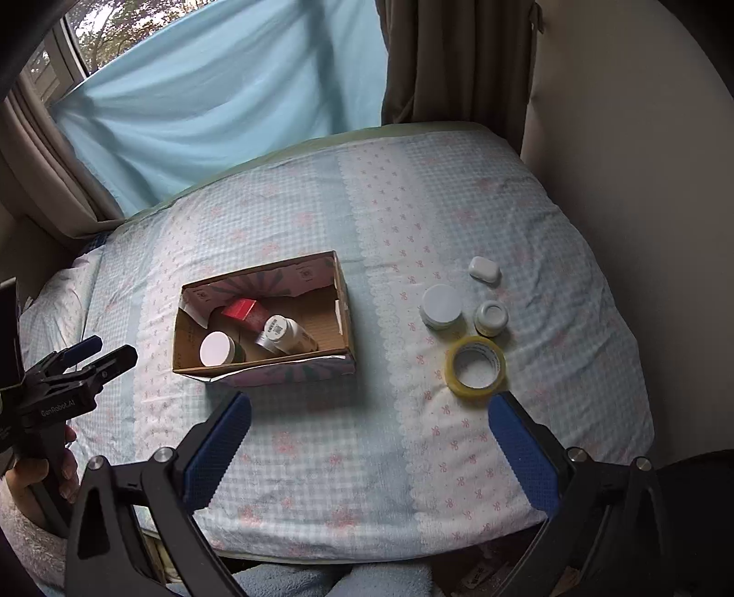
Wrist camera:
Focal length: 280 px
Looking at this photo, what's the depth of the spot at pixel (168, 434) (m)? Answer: Roughly 0.434 meters.
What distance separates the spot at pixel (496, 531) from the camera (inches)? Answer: Roughly 11.9 inches.
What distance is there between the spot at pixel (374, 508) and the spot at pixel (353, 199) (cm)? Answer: Roughly 61.5 centimeters.
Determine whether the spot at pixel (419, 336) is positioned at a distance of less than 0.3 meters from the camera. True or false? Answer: False.
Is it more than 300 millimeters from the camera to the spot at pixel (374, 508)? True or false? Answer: True.
